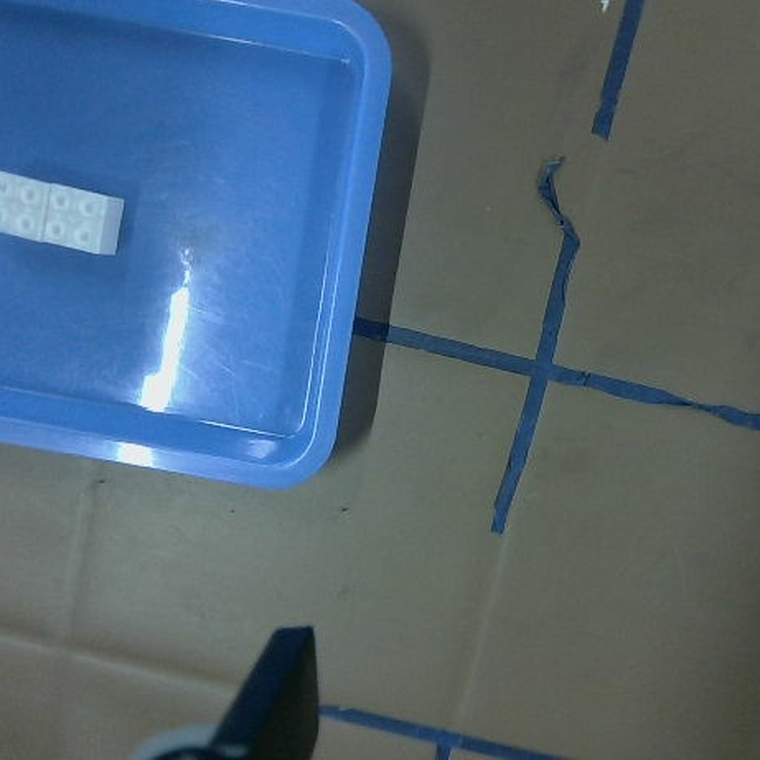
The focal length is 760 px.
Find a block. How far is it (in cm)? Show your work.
Pixel: (17, 198)
Edge pixels: (12, 235), (23, 176)
Apparent span = √((23 - 12)² + (235 - 176)²) = 60 px
Physical span ≈ 3.3 cm
Depth = focal length · physical span / apparent span = 760 · 3.3 / 60 = 41.8 cm
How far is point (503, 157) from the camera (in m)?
0.426
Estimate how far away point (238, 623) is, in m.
0.467
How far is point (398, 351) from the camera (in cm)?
44.2
